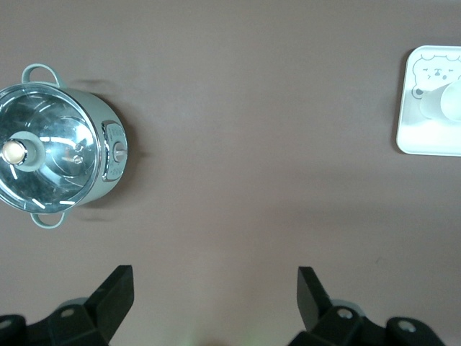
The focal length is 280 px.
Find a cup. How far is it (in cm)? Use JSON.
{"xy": [441, 104], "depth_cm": 50.6}
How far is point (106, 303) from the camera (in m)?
0.12
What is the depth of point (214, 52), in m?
0.59
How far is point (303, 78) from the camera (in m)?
0.59
